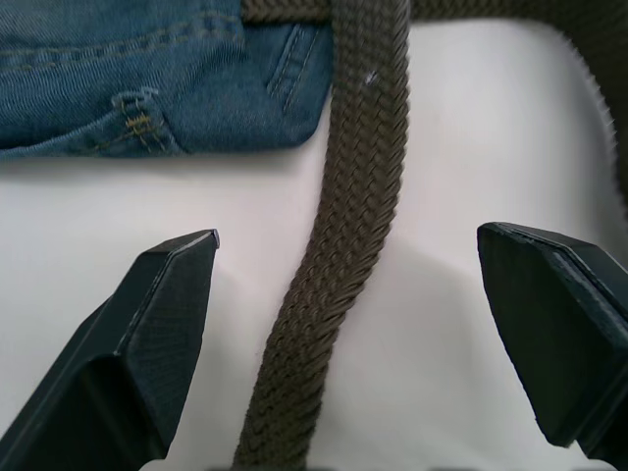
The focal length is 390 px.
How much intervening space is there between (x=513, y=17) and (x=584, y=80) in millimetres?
40

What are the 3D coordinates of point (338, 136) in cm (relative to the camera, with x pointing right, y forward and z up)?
(0.9, 13.7, 3.4)

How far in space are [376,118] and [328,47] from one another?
0.037 m

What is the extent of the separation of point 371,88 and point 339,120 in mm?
16

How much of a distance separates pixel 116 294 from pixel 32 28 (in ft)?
0.462

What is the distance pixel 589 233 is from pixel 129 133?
0.159 meters

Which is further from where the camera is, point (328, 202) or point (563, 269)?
point (328, 202)

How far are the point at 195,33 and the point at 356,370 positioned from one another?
0.125m

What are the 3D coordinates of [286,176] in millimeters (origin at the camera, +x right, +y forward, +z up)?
(-9, 134, 19)

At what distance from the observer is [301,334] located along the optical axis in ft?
0.370

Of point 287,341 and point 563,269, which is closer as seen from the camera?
point 563,269

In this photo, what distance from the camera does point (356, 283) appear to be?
11.7cm

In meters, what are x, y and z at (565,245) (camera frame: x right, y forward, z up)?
(0.047, 0.070, -0.003)

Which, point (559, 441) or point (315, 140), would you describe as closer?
point (559, 441)

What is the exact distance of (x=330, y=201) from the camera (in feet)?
0.425

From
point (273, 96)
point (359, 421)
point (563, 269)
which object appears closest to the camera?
point (563, 269)

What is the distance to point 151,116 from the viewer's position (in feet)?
0.403

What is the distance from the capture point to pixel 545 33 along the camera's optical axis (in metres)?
0.158

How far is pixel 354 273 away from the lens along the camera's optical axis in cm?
11.8

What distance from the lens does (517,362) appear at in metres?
0.079

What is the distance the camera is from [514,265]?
3.14 inches

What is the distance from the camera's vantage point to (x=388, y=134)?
0.132m

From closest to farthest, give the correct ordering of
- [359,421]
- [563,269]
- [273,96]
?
[563,269]
[359,421]
[273,96]
